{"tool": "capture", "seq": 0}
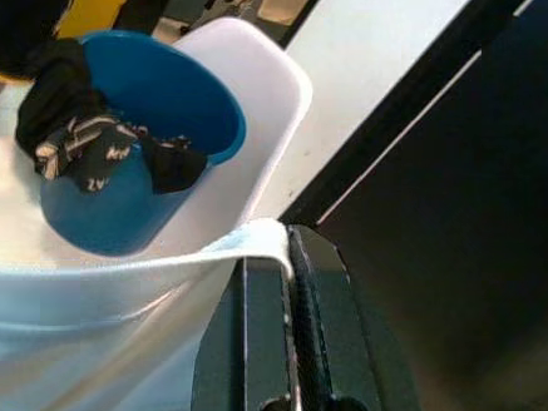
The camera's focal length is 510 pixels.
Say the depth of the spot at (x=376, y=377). 2.9 inches
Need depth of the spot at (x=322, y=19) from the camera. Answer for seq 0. 44.1 inches
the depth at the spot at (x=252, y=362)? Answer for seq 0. 2.9 inches
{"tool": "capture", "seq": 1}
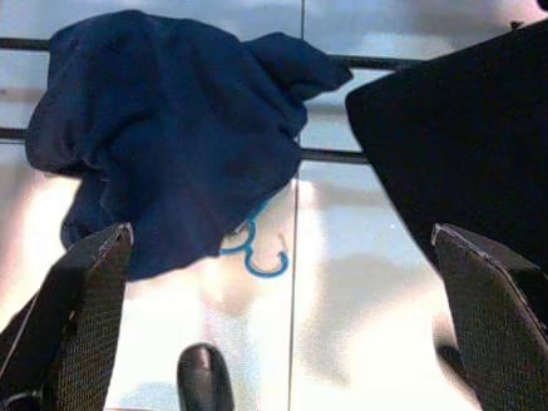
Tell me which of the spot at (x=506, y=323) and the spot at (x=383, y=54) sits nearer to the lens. the spot at (x=506, y=323)
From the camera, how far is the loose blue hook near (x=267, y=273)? 26.7 inches
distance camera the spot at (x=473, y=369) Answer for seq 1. 4.1 inches
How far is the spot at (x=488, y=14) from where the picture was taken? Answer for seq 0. 39.0 inches
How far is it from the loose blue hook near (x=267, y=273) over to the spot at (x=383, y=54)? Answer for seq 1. 13.2 inches
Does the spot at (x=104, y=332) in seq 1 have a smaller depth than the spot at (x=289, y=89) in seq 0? yes
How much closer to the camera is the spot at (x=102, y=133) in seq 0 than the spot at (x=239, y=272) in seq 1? 3.7 inches
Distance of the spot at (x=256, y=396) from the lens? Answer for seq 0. 2.7 inches
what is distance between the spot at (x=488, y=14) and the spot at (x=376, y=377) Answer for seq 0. 42.5 inches
